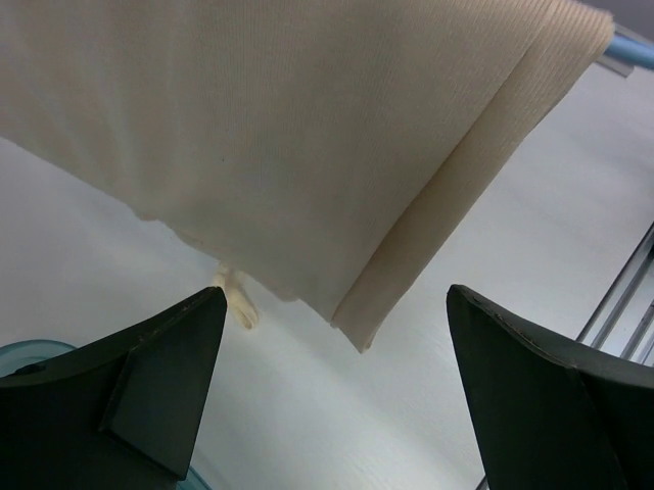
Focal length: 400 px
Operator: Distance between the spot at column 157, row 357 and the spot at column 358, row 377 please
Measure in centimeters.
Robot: 35 centimeters
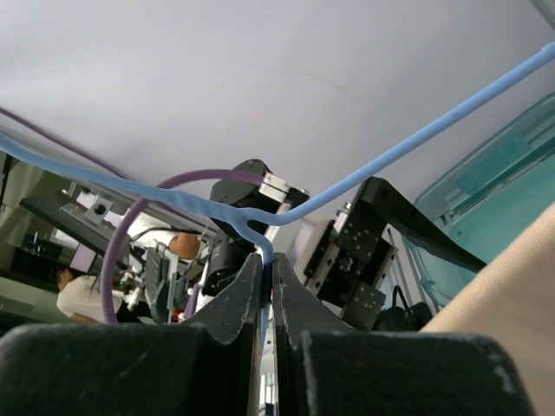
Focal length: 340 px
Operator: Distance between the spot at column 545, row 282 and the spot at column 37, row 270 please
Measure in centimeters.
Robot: 495 centimeters
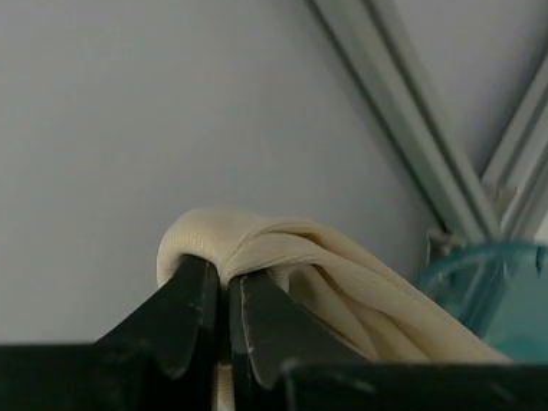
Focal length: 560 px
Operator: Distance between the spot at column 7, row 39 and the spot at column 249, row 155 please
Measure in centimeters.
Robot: 16 centimeters
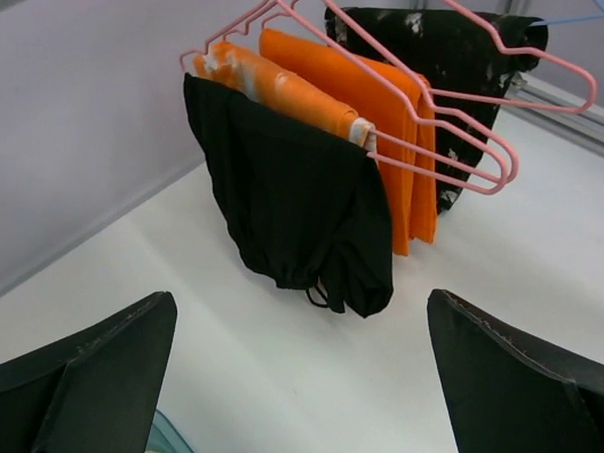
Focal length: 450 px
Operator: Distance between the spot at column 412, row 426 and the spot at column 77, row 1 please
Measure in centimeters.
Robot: 67 centimeters
